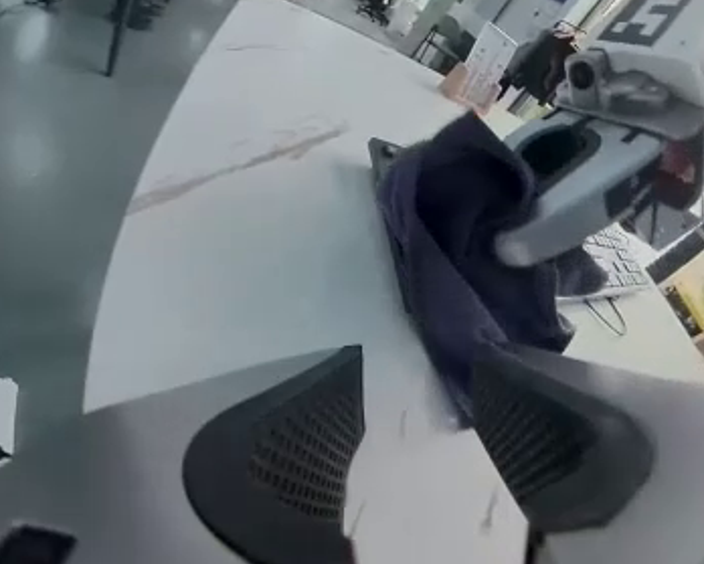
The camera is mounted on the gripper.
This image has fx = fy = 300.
From where this photo was taken, how far away is the spot at pixel (294, 118)?
Answer: Its depth is about 20.5 centimetres.
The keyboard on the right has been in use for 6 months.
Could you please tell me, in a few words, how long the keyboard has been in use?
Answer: 6 months
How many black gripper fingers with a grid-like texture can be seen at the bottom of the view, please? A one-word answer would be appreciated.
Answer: Two
Guess how far the spot at pixel (310, 275) is from the lens.
Answer: Around 14.9 centimetres.
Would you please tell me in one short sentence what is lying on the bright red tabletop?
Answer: The tabletop is actually white, and a dark, crumpled cloth is lying on it.
70 centimetres — is the spot at pixel (146, 63) closer than that to the camera?
Answer: No.
For this image, is the cloth at (456, 223) less than 7 centimetres away from the camera?
Answer: No.
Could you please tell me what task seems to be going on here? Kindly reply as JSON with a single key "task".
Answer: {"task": "handling a piece of fabric on a table"}
